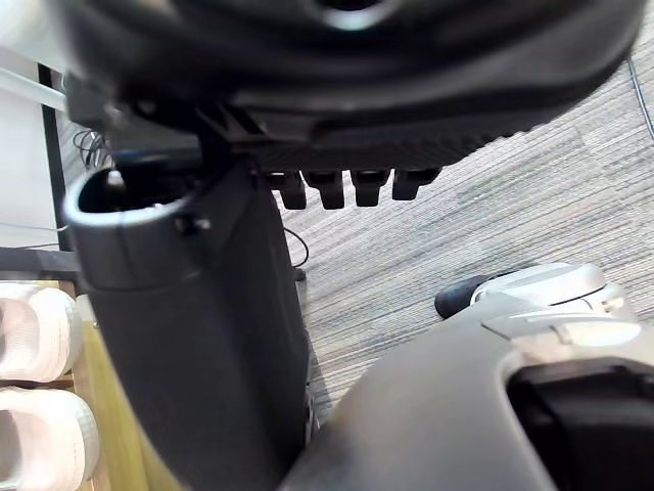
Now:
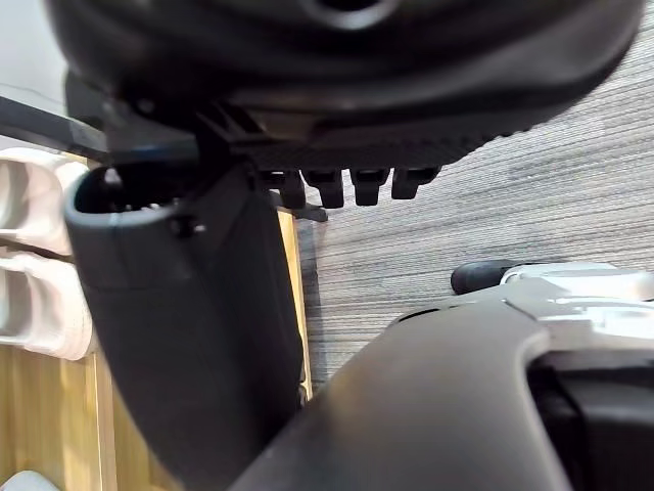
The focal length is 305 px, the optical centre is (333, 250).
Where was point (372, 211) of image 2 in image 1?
[346, 257]
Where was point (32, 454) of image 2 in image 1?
out of view
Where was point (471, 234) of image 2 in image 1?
[441, 260]
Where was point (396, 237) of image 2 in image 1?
[374, 278]
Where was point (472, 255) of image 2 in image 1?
[448, 278]
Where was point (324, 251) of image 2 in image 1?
[309, 307]
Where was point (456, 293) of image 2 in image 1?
[443, 318]
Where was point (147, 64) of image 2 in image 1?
on the gripper
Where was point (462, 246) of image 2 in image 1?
[436, 272]
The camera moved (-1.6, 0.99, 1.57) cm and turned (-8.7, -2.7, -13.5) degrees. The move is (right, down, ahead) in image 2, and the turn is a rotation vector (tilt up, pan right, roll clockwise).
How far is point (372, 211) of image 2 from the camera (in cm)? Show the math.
Match in image 1: (346, 257)
Lens distortion: small
Corrected for the turn = (346, 257) rotated by (8.7, 2.7, 13.5) degrees = (364, 215)
Disparity in x = 364 - 372 = -8 px, too small to triangulate
Depth ≈ 60.8 cm
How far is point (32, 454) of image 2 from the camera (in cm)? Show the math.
Match in image 1: out of view, so can't triangulate
Depth ≈ 33.6 cm
